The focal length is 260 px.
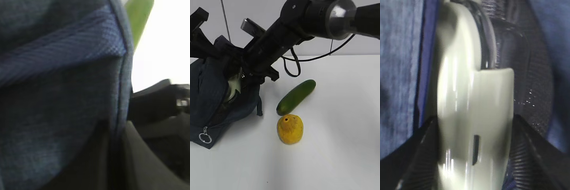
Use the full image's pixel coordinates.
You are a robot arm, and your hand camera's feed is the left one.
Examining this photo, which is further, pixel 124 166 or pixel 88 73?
pixel 88 73

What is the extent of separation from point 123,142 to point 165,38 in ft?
1.254

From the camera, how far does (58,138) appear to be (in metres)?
0.127

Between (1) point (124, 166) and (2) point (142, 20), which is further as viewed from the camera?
(2) point (142, 20)

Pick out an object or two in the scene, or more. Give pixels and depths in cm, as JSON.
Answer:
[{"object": "blue webbing strap", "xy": [47, 56], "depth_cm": 11.4}]

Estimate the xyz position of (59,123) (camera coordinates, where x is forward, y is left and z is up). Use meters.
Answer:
(0.126, 0.017, -0.013)

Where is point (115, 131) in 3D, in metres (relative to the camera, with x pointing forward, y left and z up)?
(0.115, -0.009, -0.016)

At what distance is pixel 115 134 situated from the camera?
0.112m

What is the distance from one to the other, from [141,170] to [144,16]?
32.0 cm

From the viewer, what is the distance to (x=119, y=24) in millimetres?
107

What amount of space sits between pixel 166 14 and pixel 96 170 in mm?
416

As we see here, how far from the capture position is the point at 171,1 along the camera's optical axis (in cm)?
44.8

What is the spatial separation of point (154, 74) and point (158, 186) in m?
0.375

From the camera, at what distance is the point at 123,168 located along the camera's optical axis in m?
0.086

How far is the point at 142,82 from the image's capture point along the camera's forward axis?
414 millimetres

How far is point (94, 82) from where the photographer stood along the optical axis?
119 millimetres

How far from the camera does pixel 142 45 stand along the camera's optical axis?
1.339 feet

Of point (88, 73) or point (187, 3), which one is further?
point (187, 3)
